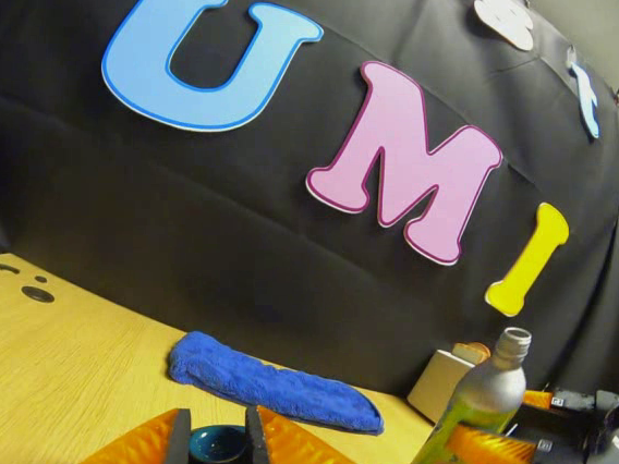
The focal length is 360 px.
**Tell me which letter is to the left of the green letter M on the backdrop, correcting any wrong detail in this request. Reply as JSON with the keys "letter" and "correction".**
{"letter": "U", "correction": "The letter M is pink, not green."}

**How much distance separates the camera from the spot at pixel [148, 77]? In m, please.**
About 0.467 m.

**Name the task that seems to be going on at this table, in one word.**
Wiping

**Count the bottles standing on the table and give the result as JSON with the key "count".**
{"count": 1}

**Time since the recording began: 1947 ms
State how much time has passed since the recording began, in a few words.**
1947 ms

